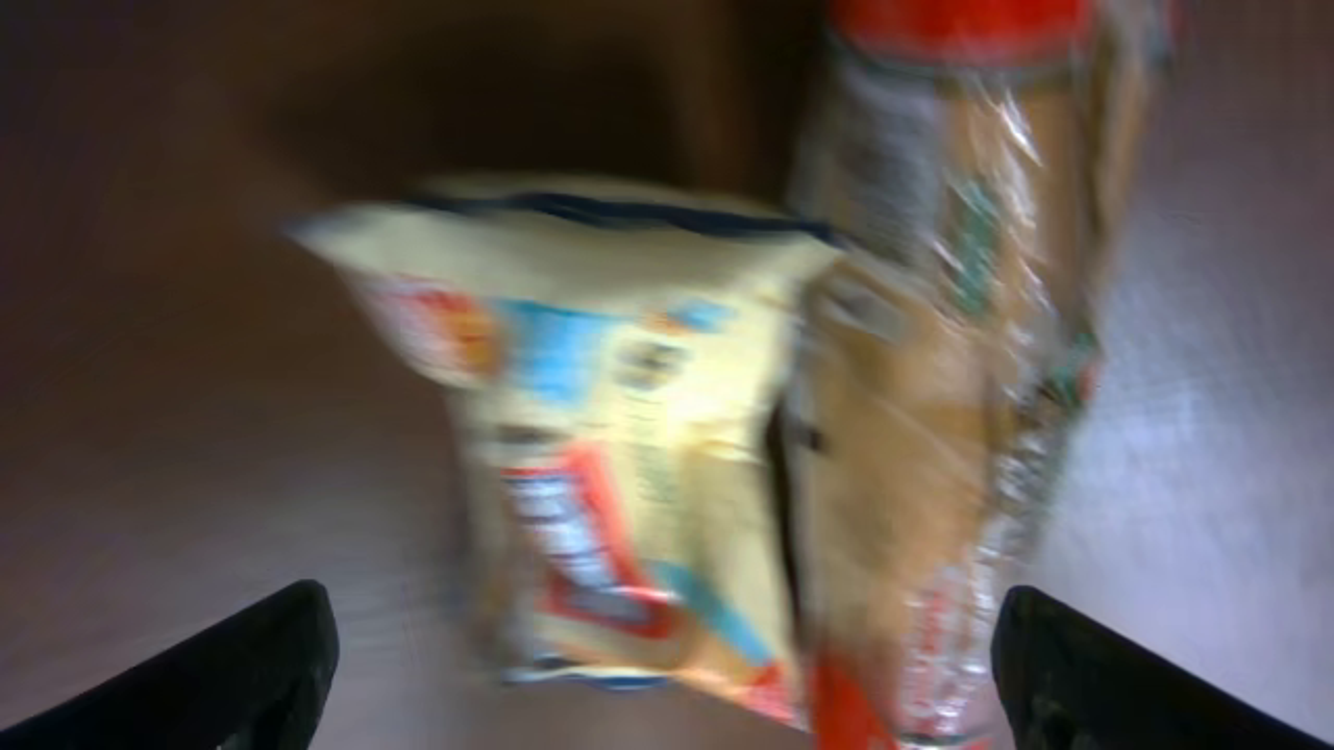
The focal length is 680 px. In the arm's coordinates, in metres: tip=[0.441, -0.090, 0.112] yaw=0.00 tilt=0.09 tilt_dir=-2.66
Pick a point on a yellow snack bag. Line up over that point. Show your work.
Yellow snack bag: pixel (605, 417)
Spot straight below the gripper: (697, 308)
Error right in the picture ≈ -0.020 m
Error up in the picture ≈ -0.009 m
Picture right, in the arm's axes = (cos(yaw), sin(yaw)) = (cos(0.00), sin(0.00)) = (1.000, 0.000)
Picture up, in the arm's axes = (-sin(yaw), cos(yaw)) = (0.000, 1.000)
Move = error right × picture right + error up × picture up = -0.020 × (1.000, 0.000) + (-0.009) × (0.000, 1.000) = (-0.020, -0.009) m
New position = tip + move = (0.441, -0.090) + (-0.020, -0.009) = (0.421, -0.099) m
Length of the move = √((-0.020)² + (-0.009)²) = 0.022 m
Lined up already (within 0.02 m)? 0.022 ≥ 0.02, so no
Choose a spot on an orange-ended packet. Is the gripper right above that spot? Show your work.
Orange-ended packet: pixel (959, 376)
Spot straight below the gripper: (697, 308)
Error right in the picture ≈ 0.056 m
Error up in the picture ≈ 0.011 m, ignoring height (the point only appears below the landing spot because of the viewpoint)
Picture right, in the arm's axes = (cos(yaw), sin(yaw)) = (cos(0.00), sin(0.00)) = (1.000, 0.000)
Picture up, in the arm's axes = (-sin(yaw), cos(yaw)) = (0.000, 1.000)
Move = error right × picture right + error up × picture up = 0.056 × (1.000, 0.000) + 0.011 × (0.000, 1.000) = (0.056, 0.011) m
New position = tip + move = (0.441, -0.090) + (0.056, 0.011) = (0.497, -0.079) m
Length of the move = √(0.056² + 0.011²) = 0.057 m
Lined up (within 0.02 m)? 0.057 ≥ 0.02, so no
